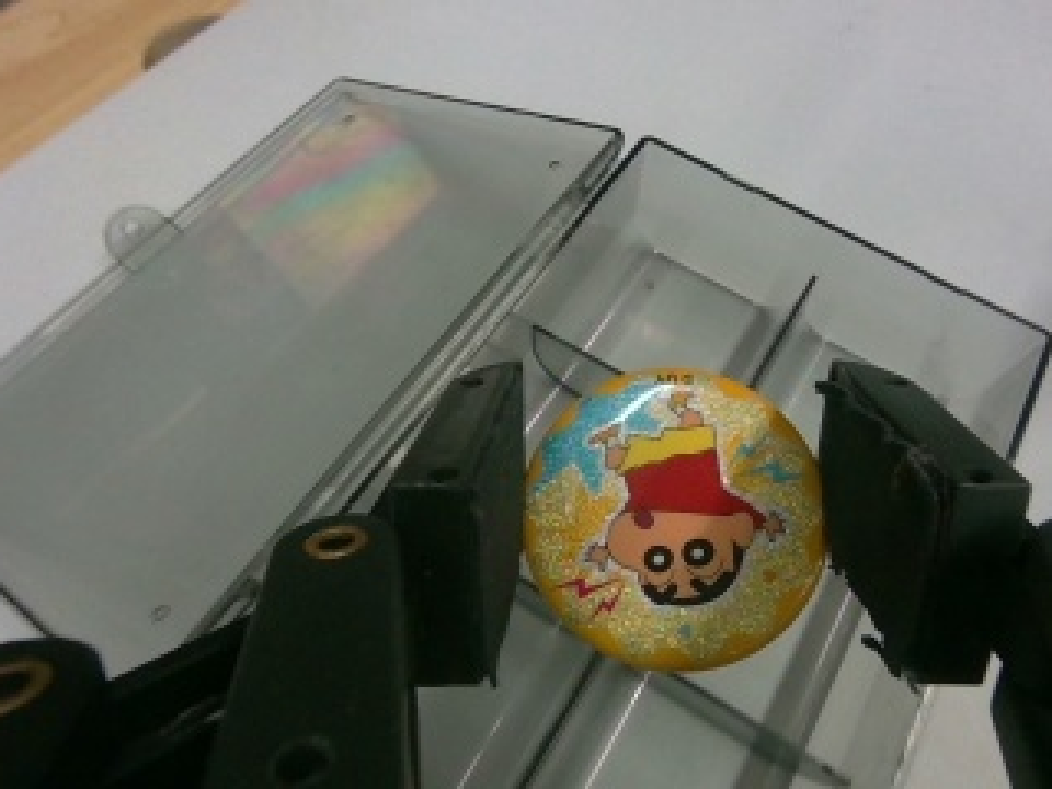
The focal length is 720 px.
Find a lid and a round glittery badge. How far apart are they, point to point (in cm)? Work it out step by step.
Lid: pixel (166, 425), depth ≈ 20.1 cm
Round glittery badge: pixel (672, 481), depth ≈ 9.1 cm
Gap in the image plane ≈ 13.3 cm
Depth gap = 20.1 - 9.1 = 11.0 cm
Total distance = sqrt(gap in the image plane^2 + depth gap^2) = sqrt(13.3^2 + 11.0^2) = 17.3 cm
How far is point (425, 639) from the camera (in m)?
0.07
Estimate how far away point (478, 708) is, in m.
0.17
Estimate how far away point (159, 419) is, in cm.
20.2
